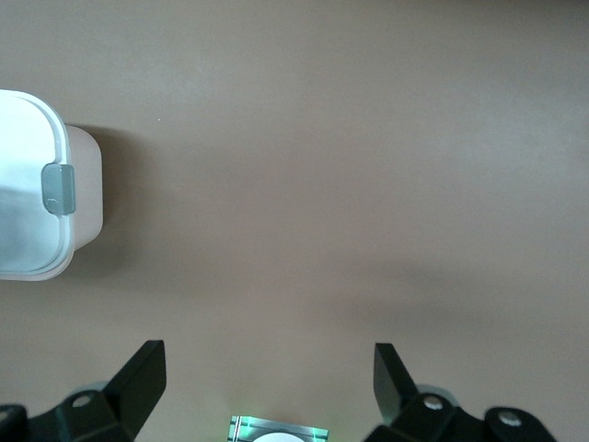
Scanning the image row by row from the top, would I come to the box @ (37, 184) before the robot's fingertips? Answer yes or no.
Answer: yes
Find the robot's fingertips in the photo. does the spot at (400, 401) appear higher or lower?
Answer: lower
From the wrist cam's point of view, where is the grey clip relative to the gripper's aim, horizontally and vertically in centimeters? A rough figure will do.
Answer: 29 cm left / 7 cm up
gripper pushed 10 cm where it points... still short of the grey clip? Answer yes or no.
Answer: yes
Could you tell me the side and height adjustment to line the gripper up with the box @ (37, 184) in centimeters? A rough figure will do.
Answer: 31 cm left / 7 cm up
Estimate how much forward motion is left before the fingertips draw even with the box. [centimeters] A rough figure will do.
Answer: roughly 30 cm
